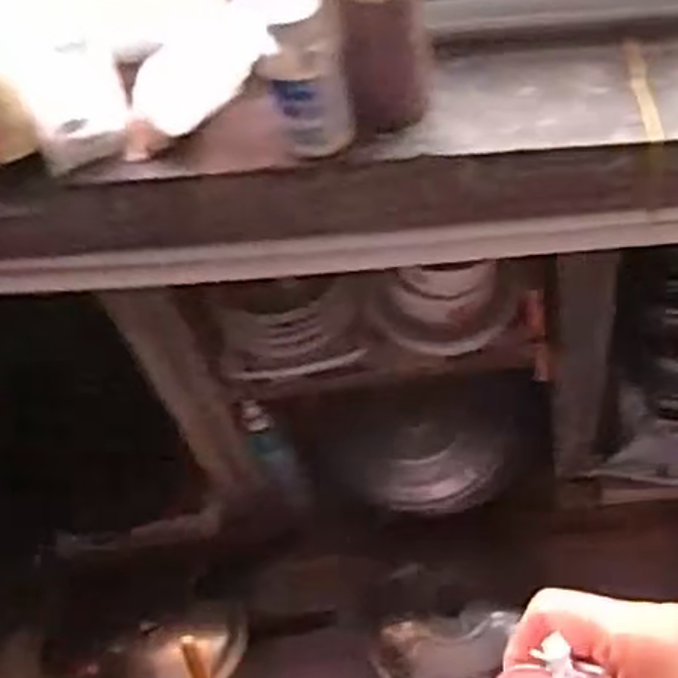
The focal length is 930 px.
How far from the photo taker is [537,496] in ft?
4.665

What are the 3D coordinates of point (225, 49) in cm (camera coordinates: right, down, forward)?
(-9.0, -24.3, 92.0)

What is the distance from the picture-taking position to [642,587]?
1.385 meters

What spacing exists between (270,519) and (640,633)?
3.806 ft

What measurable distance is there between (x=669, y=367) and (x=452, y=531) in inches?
16.96

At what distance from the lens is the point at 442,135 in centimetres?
86.8

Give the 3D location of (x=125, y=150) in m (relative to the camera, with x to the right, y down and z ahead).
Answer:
(-0.179, -0.155, 0.927)

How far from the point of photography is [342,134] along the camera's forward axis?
86.1cm

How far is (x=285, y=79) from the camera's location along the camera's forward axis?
33.09 inches

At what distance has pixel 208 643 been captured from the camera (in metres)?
1.356

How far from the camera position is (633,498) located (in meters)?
1.376

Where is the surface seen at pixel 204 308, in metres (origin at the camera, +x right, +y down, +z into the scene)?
(-0.164, -0.028, 1.282)

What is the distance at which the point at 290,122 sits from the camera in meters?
0.853

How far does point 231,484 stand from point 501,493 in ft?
1.338

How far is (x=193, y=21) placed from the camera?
2.986 ft
